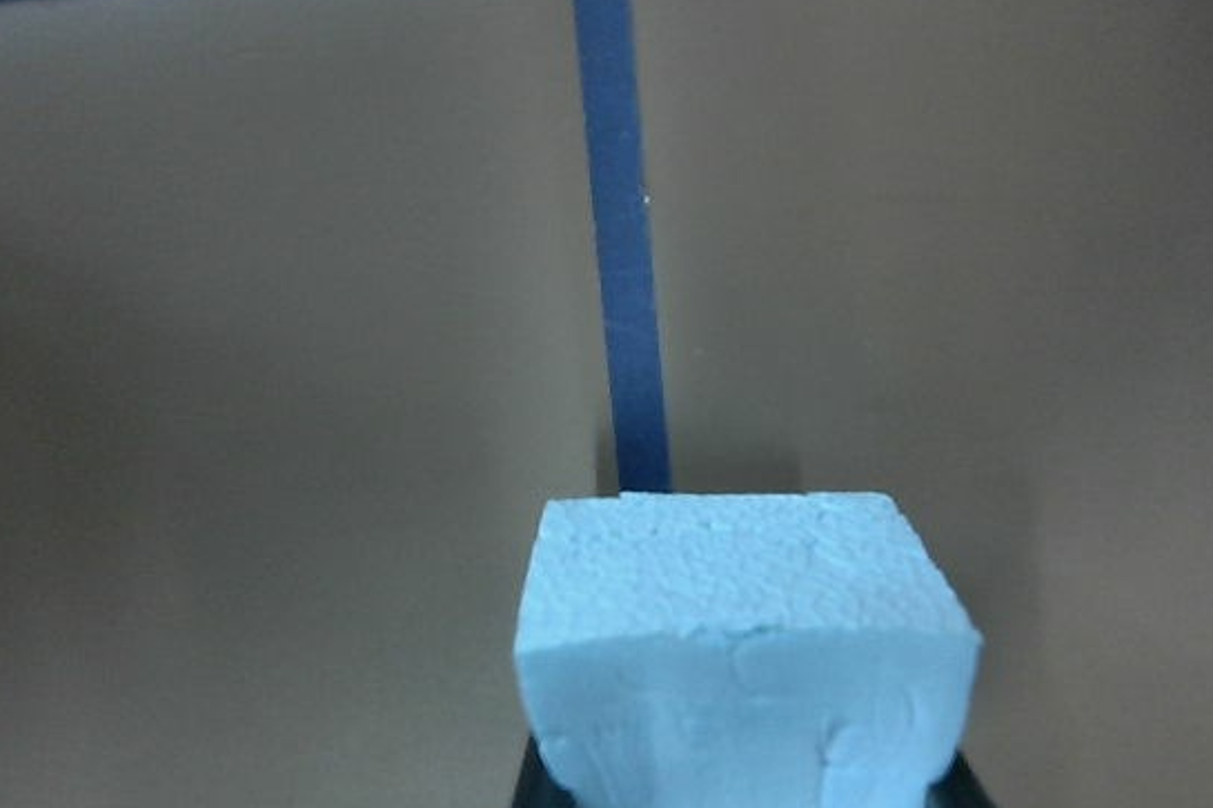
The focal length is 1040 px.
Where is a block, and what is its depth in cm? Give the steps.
Position in the image: (746, 666)
Endpoints: (528, 713), (964, 713)
Size in pixels = 964 - 528 = 436 px
Physical size ~ 5.3 cm
Depth = focal length * physical size / size in pixels = 1040 * 5.3 / 436 = 12.6 cm
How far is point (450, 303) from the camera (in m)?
0.192
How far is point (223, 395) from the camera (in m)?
0.199
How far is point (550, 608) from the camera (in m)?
0.133
